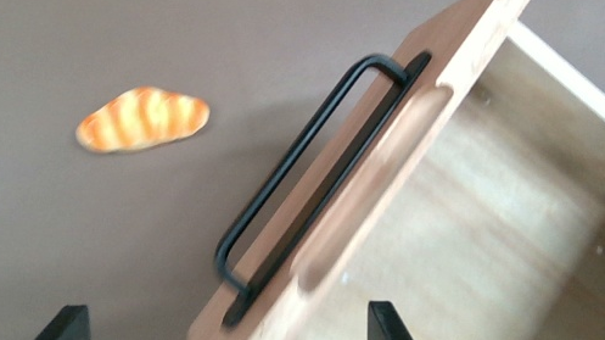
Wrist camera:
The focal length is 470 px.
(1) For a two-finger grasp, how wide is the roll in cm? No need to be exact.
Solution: 6 cm
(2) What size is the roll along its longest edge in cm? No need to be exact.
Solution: 14 cm
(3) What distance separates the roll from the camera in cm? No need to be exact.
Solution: 49 cm
